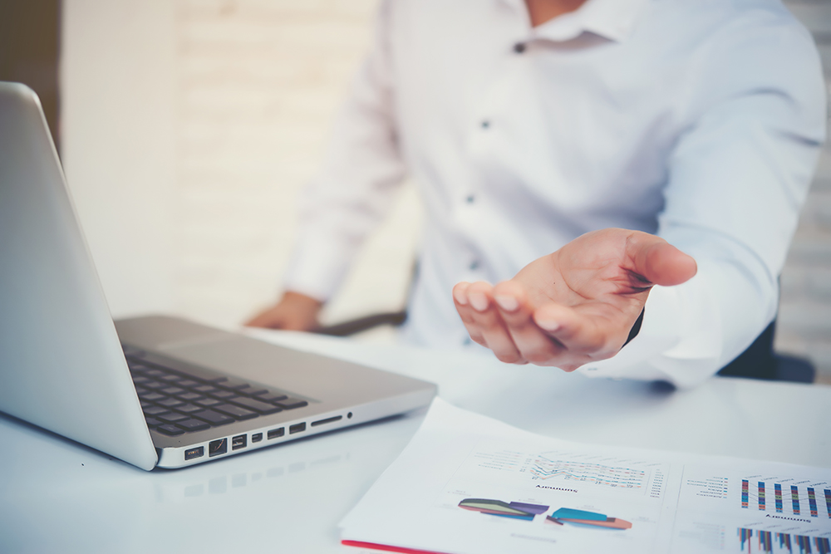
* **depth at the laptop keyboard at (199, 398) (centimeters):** 56.9
